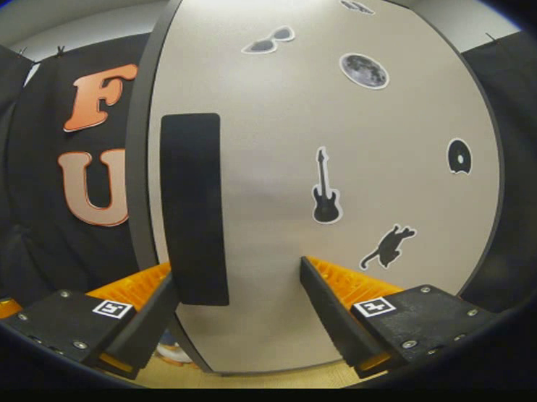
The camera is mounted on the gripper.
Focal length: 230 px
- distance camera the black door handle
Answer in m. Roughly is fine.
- 0.12 meters
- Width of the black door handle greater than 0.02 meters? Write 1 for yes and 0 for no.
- 1
